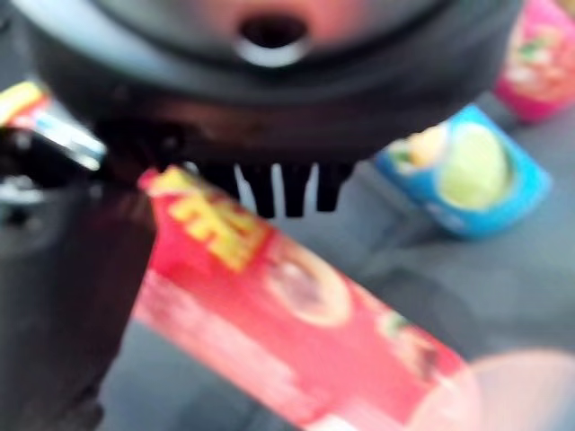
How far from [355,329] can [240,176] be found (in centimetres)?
18.9

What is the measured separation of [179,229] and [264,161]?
0.040 m

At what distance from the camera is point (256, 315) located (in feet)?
0.310

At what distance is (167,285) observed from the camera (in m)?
0.092

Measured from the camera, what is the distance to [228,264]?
0.094m

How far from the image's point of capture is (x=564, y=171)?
0.175 metres

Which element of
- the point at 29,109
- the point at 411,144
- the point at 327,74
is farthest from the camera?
the point at 411,144

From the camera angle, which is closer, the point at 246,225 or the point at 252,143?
the point at 252,143

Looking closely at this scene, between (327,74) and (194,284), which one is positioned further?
(194,284)

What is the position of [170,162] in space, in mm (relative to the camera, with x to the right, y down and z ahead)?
(-26, -14, 62)

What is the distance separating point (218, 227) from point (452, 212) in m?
0.158

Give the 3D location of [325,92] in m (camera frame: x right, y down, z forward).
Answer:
(0.007, -0.025, 0.050)

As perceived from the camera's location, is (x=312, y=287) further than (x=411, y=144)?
No

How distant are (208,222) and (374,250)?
0.712ft

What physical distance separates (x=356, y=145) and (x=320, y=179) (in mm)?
48

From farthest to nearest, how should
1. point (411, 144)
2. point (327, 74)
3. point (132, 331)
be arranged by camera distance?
point (132, 331), point (411, 144), point (327, 74)

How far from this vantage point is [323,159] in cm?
7.0

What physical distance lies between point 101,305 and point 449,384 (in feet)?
0.398

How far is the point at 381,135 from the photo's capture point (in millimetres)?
62

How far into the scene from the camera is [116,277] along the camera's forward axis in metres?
0.062

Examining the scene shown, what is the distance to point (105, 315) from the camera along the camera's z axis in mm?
62

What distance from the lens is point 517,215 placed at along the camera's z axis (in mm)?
168

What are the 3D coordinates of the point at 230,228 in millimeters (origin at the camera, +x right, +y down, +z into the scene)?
(-20, 1, 96)
